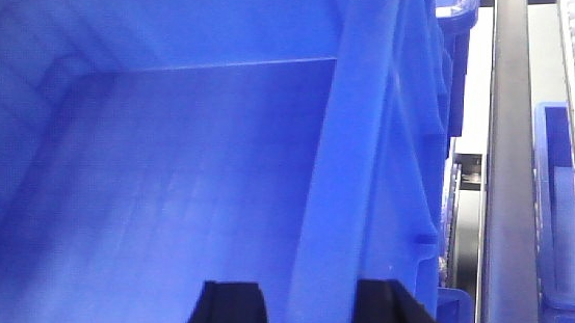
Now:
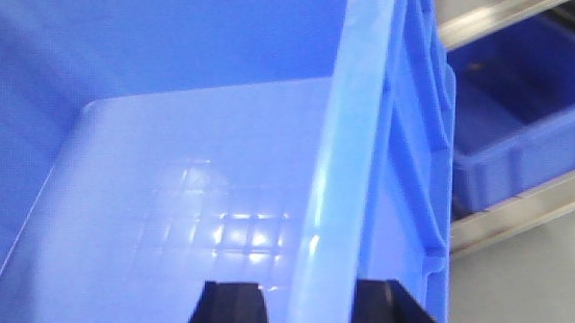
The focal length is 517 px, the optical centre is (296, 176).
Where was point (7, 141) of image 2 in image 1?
[0, 129]
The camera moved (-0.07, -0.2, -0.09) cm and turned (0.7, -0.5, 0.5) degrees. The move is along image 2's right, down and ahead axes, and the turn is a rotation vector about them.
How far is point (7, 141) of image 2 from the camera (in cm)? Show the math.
Match in image 1: (0, 129)
Lens distortion: small
With the camera's turn undone = (0, 129) rotated by (-0.7, 0.5, -0.5) degrees = (6, 138)
Shift in y = 138 − 141 = -3 px, too small to triangulate
Estimated depth ≈ 38.5 cm
